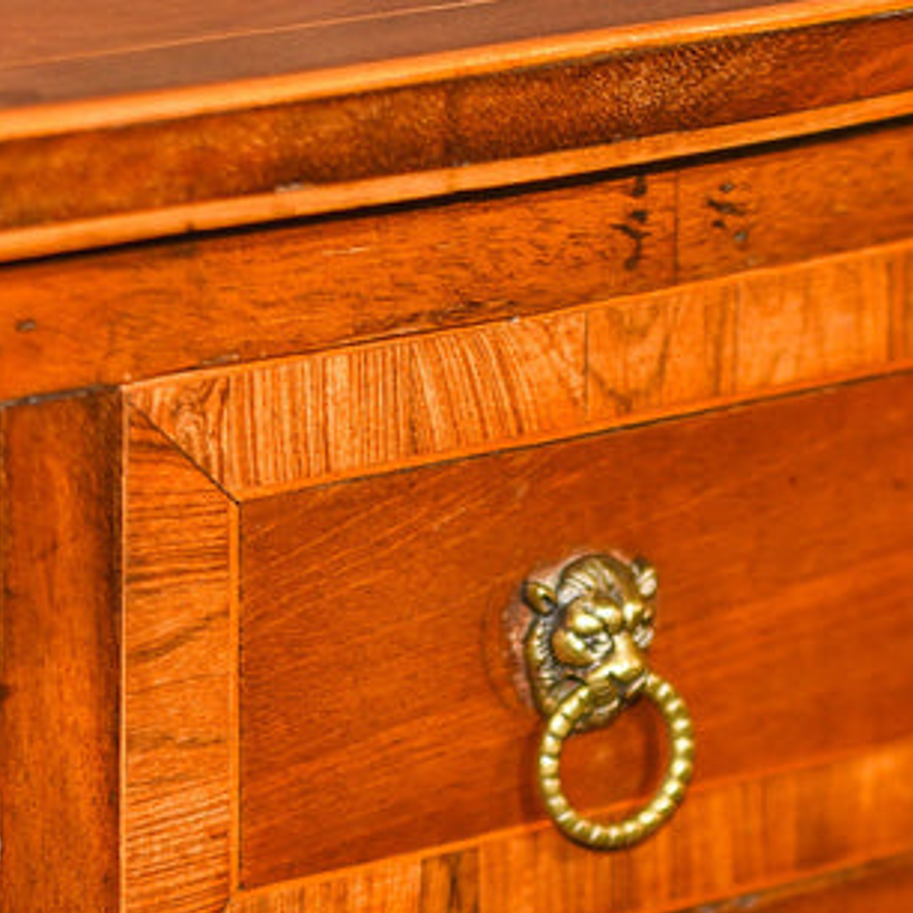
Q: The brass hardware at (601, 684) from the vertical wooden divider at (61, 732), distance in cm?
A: ~11.1 centimeters
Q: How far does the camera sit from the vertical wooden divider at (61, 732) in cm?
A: It's 87.2 centimeters away.
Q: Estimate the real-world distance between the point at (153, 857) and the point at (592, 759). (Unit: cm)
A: That's roughly 10.0 centimeters.
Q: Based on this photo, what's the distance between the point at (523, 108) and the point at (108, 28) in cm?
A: Looks like 7.7 centimeters.
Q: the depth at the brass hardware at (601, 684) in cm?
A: Estimated at 92.1 centimeters.
